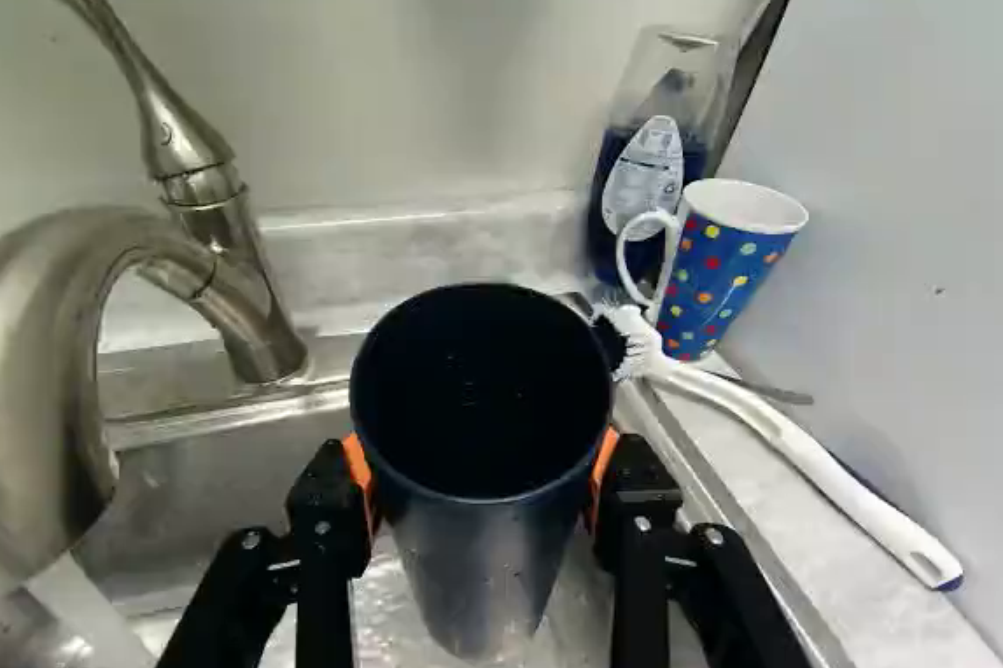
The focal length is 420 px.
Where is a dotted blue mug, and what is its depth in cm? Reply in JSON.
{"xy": [732, 229], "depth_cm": 29.4}
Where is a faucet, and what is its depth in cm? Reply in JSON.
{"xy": [188, 158], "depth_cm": 22.7}
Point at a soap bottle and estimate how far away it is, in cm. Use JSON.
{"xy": [685, 70], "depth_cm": 31.8}
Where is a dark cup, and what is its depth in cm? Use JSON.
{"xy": [480, 387], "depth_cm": 16.4}
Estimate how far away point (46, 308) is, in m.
0.107
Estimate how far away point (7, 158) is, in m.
0.288
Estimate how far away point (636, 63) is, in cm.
33.3
